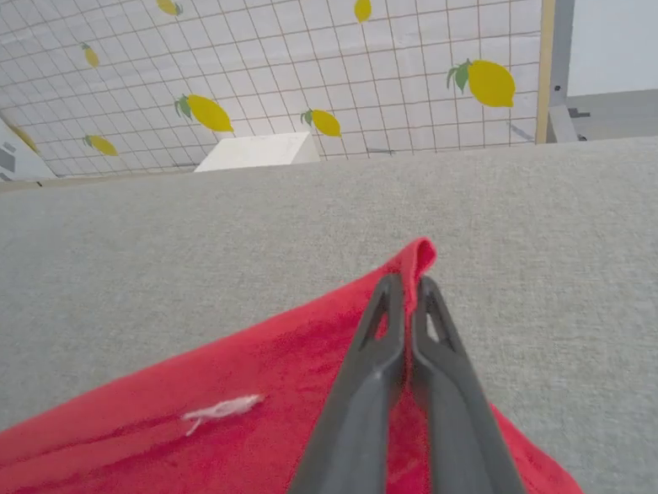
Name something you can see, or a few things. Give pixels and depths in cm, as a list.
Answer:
- lemon-patterned grid wall (273, 29): 77.5 cm

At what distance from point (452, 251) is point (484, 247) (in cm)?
1.8

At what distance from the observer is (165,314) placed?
25.2cm

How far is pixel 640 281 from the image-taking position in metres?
0.175

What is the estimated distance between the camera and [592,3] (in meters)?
0.716

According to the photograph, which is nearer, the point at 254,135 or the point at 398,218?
the point at 398,218

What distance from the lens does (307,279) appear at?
23.9 cm

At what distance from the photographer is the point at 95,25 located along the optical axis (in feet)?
2.892

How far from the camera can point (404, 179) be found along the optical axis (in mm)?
302

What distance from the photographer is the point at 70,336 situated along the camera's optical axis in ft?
0.857

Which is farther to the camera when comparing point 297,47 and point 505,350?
point 297,47

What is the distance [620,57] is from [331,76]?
0.589 meters

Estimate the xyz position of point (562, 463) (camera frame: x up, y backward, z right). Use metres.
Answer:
(-0.075, -0.133, 0.081)

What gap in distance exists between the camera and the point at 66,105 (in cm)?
106.4

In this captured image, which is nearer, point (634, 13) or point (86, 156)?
point (634, 13)

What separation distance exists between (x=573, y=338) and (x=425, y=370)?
0.125m

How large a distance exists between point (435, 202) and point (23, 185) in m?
1.462

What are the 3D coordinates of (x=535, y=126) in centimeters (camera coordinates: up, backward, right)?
(22.9, -73.8, 38.9)
